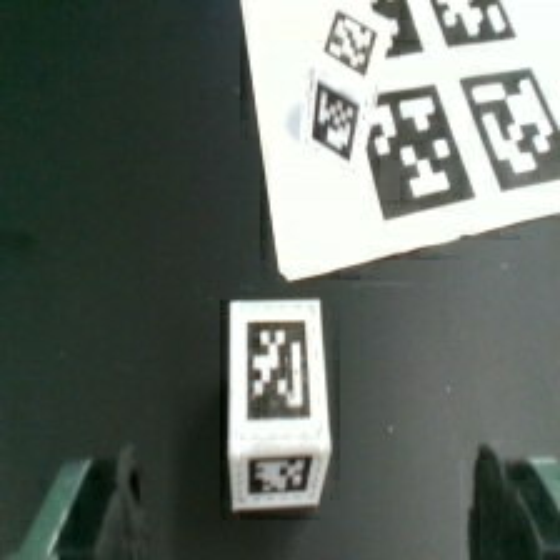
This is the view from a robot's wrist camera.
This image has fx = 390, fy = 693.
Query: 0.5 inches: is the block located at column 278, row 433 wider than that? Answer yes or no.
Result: yes
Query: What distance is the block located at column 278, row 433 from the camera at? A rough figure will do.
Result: Roughly 12 centimetres from the viewpoint.
